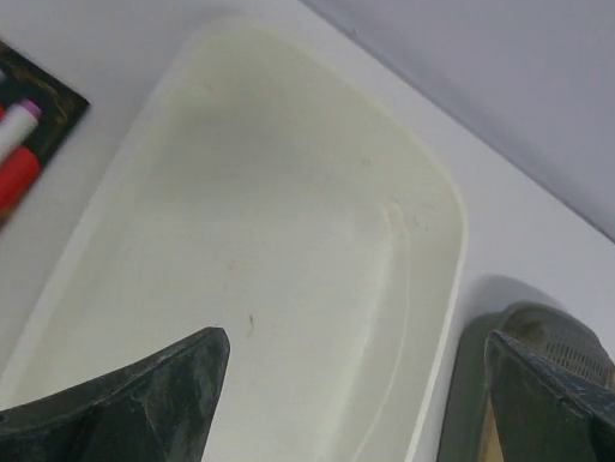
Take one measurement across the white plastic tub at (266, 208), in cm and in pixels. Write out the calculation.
Real span ≈ 28.6 cm
Opposite edges: (79, 225), (421, 402)
Apparent span = √((421 − 79)² + (402 − 225)²) = 385 px
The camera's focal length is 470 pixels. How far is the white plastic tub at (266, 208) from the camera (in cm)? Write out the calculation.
Depth = focal length × real span ÷ apparent span = 470 × 28.6 ÷ 385 = 34.9 cm
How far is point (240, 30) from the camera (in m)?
0.306
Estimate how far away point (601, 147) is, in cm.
54.4
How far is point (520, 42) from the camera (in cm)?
41.9
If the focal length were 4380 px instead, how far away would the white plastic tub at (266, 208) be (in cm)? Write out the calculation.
Depth = focal length × real span ÷ apparent span = 4380 × 28.6 ÷ 385 = 325.4 cm
